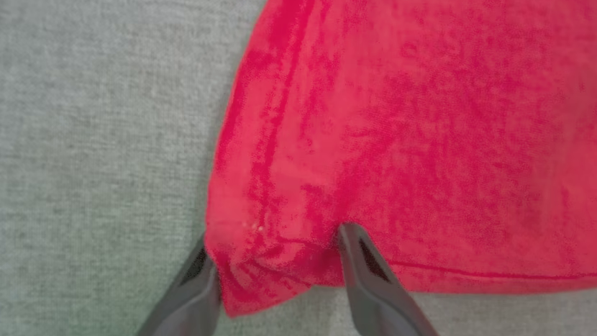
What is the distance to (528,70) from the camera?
13.5cm

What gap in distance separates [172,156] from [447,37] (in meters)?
0.102

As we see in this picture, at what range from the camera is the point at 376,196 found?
112 millimetres

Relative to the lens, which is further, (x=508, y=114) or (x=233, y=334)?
(x=508, y=114)

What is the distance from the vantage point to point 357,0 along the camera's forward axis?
0.397 feet

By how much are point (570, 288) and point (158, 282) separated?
14.9 cm

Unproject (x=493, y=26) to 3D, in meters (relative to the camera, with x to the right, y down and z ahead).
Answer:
(0.071, -0.052, 0.134)

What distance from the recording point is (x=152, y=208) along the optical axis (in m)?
0.094

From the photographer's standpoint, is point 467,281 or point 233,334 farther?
point 467,281

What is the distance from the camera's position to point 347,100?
11.4 centimetres

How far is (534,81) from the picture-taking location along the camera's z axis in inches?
5.32

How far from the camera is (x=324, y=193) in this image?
105 millimetres

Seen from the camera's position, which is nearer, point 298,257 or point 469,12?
point 298,257

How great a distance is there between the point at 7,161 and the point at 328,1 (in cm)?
10.3

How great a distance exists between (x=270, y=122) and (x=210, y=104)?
0.018 metres

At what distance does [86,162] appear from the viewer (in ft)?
0.292

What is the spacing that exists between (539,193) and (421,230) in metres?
0.051

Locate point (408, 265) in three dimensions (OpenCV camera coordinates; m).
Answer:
(0.035, 0.031, 0.115)

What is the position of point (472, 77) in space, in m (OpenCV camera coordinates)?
(0.061, -0.032, 0.130)

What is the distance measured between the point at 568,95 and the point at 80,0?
0.167 meters

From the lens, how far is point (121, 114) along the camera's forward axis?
0.093 metres
